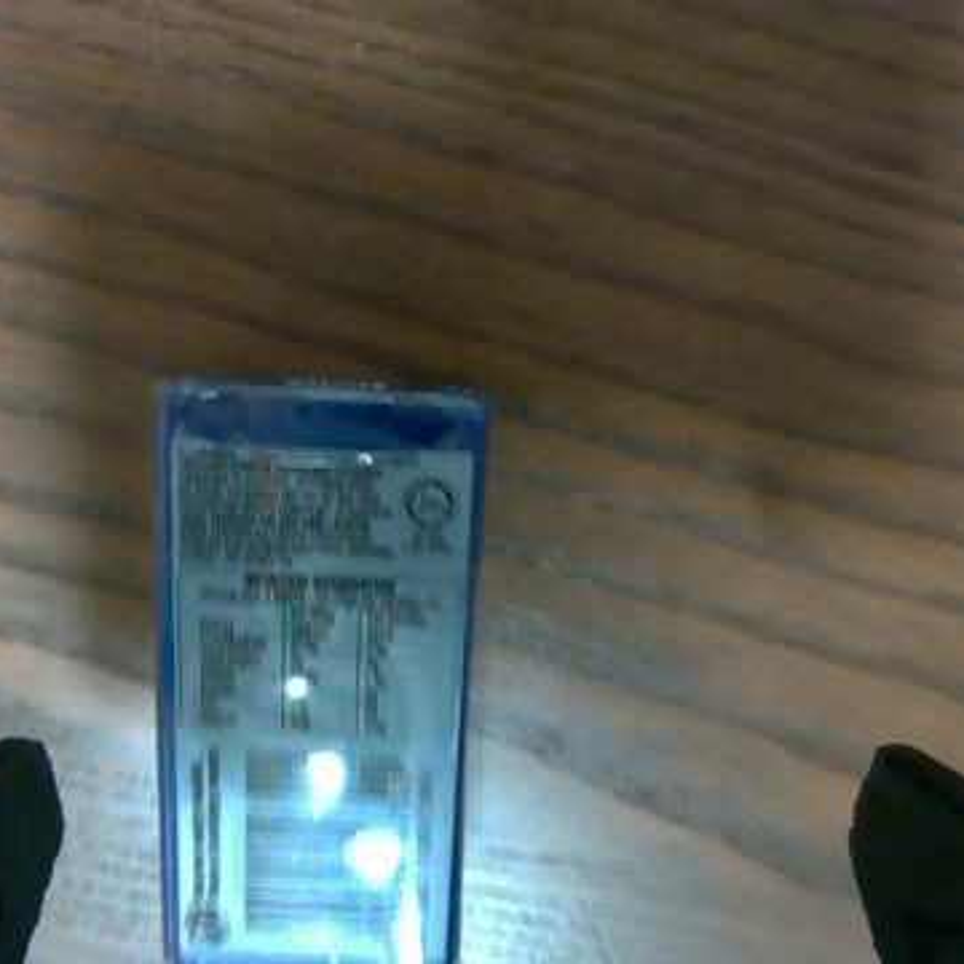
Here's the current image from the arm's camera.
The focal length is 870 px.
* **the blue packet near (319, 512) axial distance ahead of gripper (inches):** 0.7
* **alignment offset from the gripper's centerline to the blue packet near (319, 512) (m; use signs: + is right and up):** [-0.014, 0.025]
